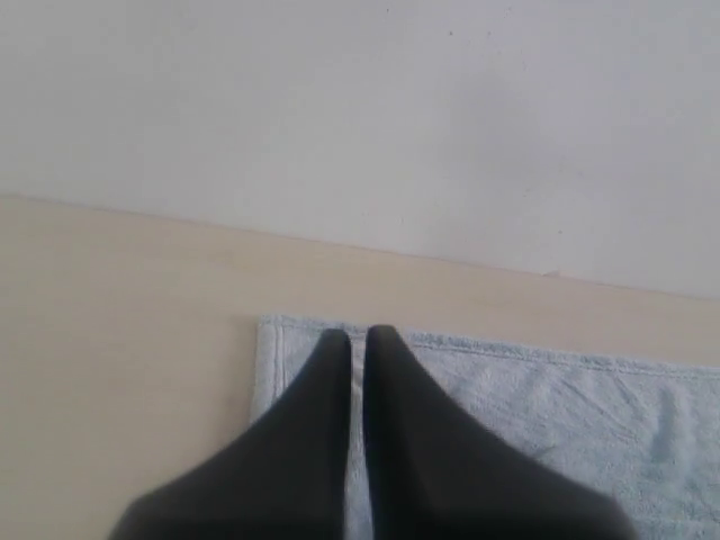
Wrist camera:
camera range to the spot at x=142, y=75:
23.9 inches
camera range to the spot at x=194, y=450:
15.0 inches
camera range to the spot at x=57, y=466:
13.8 inches
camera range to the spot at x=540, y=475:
2.5 inches
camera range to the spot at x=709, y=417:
20.5 inches
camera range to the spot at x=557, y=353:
22.6 inches
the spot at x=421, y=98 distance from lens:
24.7 inches
